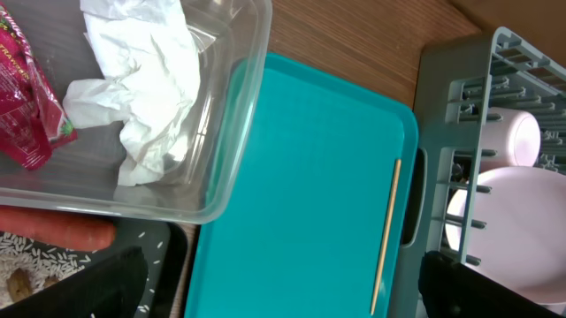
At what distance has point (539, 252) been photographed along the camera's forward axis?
1.291 ft

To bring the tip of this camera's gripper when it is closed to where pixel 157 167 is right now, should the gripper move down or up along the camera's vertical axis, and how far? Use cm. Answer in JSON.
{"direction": "up", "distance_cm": 2.7}

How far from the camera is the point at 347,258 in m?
0.41

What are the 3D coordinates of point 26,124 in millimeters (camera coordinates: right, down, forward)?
(-192, -27, 213)

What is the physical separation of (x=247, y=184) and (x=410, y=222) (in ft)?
0.86

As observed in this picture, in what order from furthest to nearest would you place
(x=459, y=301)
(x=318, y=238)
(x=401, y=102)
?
1. (x=401, y=102)
2. (x=318, y=238)
3. (x=459, y=301)

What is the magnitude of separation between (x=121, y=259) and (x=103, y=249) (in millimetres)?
223

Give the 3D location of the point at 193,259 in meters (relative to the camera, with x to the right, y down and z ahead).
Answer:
(-0.096, 0.105, 0.303)

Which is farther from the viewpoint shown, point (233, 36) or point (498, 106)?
point (498, 106)

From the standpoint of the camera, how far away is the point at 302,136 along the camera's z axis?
35.9 cm

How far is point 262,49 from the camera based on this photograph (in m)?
0.22

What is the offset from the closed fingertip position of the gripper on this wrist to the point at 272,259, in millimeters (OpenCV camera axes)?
(-12, 87, 255)

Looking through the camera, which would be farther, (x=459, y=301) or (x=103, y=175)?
(x=103, y=175)

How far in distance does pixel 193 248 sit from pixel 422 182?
13.07 inches

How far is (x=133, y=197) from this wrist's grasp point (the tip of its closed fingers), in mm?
187

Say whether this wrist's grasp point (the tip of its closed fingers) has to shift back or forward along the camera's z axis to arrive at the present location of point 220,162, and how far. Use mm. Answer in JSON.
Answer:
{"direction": "forward", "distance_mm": 132}

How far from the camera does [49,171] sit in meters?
0.24

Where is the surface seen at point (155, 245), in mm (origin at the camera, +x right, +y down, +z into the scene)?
(-127, 84, 283)

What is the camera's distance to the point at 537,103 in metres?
0.52

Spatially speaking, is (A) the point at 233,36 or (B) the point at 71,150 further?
(A) the point at 233,36

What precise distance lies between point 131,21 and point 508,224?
52.8cm

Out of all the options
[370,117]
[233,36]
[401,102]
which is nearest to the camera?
[233,36]

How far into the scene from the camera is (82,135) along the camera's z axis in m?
0.25

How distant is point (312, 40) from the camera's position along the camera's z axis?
1.175 feet

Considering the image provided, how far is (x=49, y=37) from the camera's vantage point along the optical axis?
0.777 feet

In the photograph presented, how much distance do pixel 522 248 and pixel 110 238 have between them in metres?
0.52

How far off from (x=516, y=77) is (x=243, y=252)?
538 mm
